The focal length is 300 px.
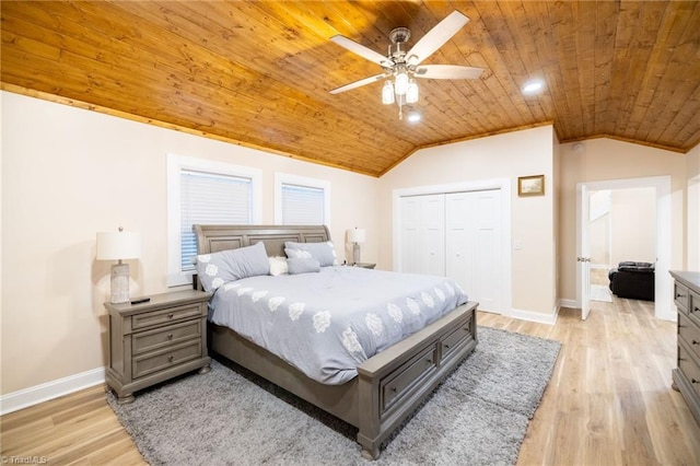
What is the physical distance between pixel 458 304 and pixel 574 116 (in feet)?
10.1

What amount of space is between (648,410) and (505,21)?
3015 mm

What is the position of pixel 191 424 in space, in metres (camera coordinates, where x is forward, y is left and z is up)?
(2.09, 1.10, -1.34)

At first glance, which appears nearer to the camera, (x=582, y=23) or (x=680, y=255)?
(x=582, y=23)

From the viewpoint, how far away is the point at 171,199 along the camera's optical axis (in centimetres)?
321

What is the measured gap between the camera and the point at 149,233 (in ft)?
10.0

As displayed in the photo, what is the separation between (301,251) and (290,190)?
106cm

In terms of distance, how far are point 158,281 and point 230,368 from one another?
1.18 meters

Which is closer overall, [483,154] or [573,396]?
[573,396]

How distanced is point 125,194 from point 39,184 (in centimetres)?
58

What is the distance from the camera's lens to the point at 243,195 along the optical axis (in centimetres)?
397

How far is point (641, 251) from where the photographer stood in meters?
7.96

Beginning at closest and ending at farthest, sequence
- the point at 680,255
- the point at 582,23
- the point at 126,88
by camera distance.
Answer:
the point at 582,23, the point at 126,88, the point at 680,255

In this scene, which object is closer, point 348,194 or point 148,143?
point 148,143

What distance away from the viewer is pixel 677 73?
8.07 ft

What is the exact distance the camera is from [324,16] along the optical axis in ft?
6.96

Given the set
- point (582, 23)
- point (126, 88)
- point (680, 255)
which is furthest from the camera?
point (680, 255)

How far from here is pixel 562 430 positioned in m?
2.01

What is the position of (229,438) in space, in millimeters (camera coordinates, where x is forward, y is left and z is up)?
(1957, 790, -1340)

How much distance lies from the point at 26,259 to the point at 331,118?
3.33 meters

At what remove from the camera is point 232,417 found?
7.15 feet

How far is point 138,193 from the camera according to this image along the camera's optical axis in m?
2.97

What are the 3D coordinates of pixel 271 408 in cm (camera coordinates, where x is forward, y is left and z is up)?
(228, 60, -134)
